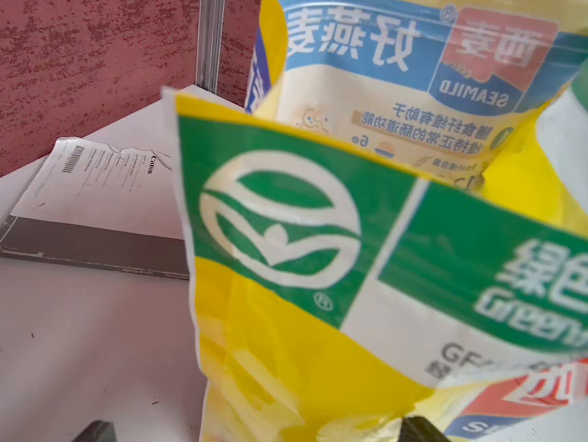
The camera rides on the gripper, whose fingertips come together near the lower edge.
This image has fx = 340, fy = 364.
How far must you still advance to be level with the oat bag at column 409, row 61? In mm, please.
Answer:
115 millimetres.
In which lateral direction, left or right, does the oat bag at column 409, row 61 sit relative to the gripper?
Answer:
Right.
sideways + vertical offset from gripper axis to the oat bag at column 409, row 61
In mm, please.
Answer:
Right 70 millimetres, up 85 millimetres.
